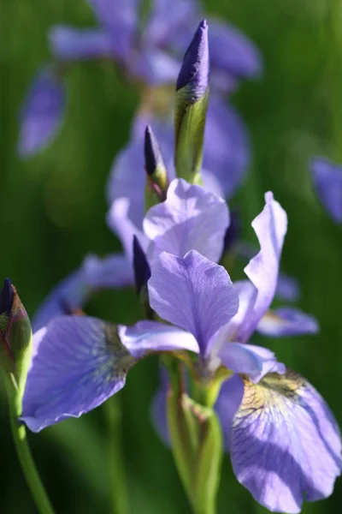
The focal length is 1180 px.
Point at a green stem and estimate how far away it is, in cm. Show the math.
Location: (116, 457)
Opposite edges: (112, 397), (120, 513)
Size in the image = √((120 − 112)² + (513 − 397)²) = 116 px
Actual size ≈ 3.8 cm
Depth = focal length × actual size ÷ size in the image = 1180 × 3.8 ÷ 116 = 38.7 cm
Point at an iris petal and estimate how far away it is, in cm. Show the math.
Location: (73, 369)
Opposite edges: (26, 423), (112, 325)
Size in the image = √((112 − 26)² + (423 − 325)²) = 130 px
Actual size ≈ 3.6 cm
Depth = focal length × actual size ÷ size in the image = 1180 × 3.6 ÷ 130 = 32.7 cm
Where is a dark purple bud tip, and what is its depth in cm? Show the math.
Location: (196, 63)
Opposite edges: (195, 98), (203, 20)
Size in the image = √((203 − 195)² + (98 − 20)²) = 78 px
Actual size ≈ 2.1 cm
Depth = focal length × actual size ÷ size in the image = 1180 × 2.1 ÷ 78 = 31.8 cm
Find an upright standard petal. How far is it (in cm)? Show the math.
Location: (265, 262)
Opposite edges: (244, 341), (272, 194)
Size in the image = √((272 − 244)² + (341 − 194)²) = 150 px
Actual size ≈ 4.1 cm
Depth = focal length × actual size ÷ size in the image = 1180 × 4.1 ÷ 150 = 32.3 cm
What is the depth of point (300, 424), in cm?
31.4
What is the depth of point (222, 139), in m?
0.546
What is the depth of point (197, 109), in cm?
32.3
